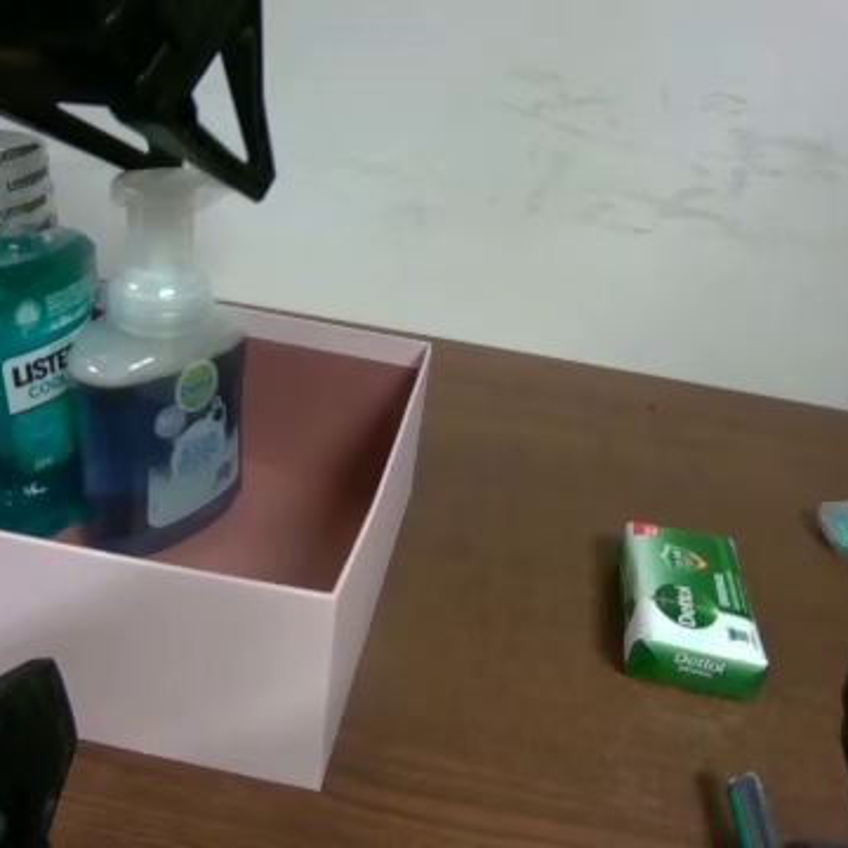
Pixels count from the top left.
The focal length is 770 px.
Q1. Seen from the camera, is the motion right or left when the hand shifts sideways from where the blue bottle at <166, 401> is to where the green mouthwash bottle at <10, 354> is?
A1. left

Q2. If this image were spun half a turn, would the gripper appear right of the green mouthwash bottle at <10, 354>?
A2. no

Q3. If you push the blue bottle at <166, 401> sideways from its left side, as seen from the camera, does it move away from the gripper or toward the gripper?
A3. toward the gripper

